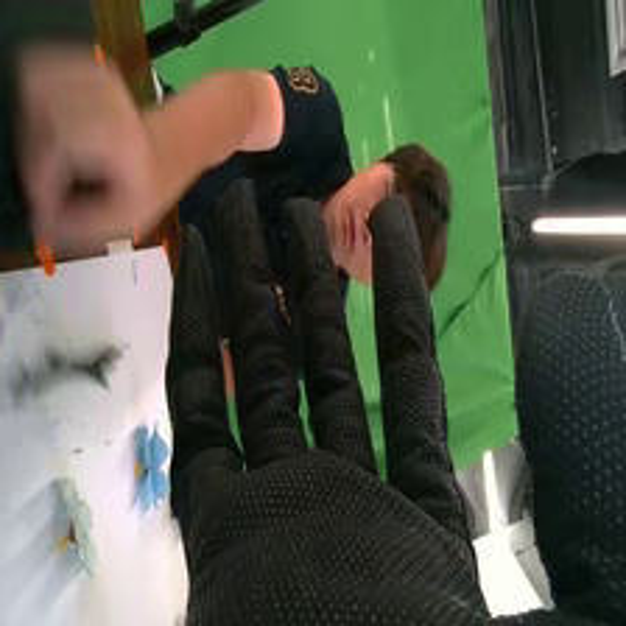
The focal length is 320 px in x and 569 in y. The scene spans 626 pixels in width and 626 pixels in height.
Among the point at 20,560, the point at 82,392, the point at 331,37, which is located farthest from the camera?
the point at 331,37

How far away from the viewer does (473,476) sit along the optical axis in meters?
3.219

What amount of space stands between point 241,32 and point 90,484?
1.358 metres

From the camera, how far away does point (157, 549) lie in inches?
12.68

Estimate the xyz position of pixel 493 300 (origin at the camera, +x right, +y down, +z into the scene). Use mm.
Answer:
(828, -28, 1468)

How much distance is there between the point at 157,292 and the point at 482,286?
145.0 centimetres

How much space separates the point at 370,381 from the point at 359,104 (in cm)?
72.8

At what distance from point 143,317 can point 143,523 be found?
0.127m

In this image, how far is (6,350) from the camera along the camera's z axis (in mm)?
203

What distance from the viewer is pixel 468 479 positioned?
335.0cm

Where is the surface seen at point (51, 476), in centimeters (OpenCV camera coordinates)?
(-18.7, 6.6, 22.1)

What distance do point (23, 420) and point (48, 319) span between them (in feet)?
0.155

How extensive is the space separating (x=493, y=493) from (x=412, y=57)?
2.526m

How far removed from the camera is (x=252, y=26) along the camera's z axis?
1382mm

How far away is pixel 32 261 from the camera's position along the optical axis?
22.8cm

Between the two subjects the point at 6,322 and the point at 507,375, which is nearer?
the point at 6,322

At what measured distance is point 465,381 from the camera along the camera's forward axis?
58.45 inches

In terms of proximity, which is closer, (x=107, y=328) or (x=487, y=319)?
(x=107, y=328)

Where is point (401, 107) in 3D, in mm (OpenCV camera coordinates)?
(400, -539, 1483)

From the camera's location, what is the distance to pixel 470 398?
148.8 centimetres

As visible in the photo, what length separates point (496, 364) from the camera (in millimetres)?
1480

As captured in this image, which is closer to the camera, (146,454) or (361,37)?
(146,454)

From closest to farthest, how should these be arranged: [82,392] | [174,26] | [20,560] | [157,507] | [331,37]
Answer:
[20,560] < [82,392] < [157,507] < [174,26] < [331,37]
